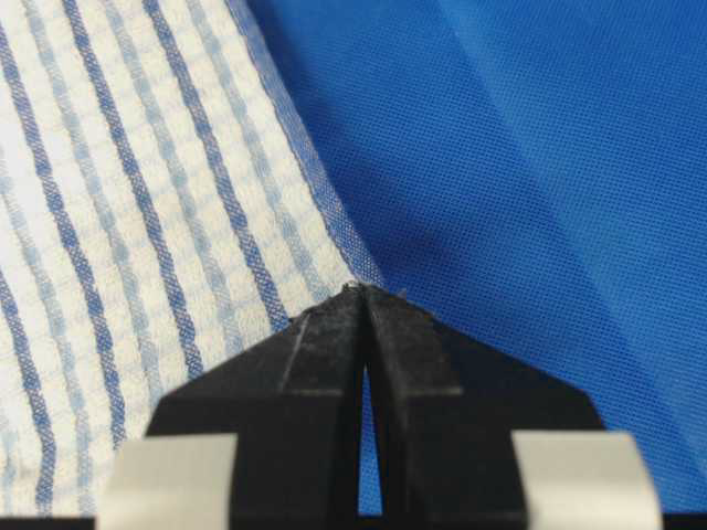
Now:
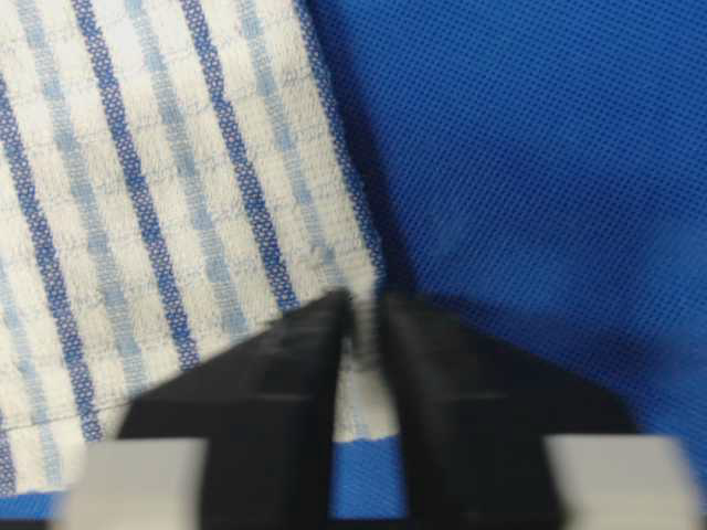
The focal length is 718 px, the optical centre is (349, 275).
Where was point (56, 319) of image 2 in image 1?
out of view
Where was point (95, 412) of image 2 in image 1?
out of view
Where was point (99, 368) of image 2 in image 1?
out of view
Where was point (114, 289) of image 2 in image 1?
out of view
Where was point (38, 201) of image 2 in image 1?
out of view
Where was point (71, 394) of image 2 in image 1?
out of view
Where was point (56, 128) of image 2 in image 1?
out of view
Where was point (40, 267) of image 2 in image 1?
out of view
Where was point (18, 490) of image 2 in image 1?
out of view
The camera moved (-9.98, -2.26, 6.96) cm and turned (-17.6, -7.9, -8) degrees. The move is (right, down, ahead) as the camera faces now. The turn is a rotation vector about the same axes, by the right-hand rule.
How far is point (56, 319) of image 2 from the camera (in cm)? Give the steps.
Match in image 1: out of view, so can't triangulate
Depth by eye ≈ 17.8 cm
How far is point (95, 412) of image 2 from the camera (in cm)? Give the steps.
Match in image 1: out of view, so can't triangulate
Depth by eye ≈ 17.8 cm
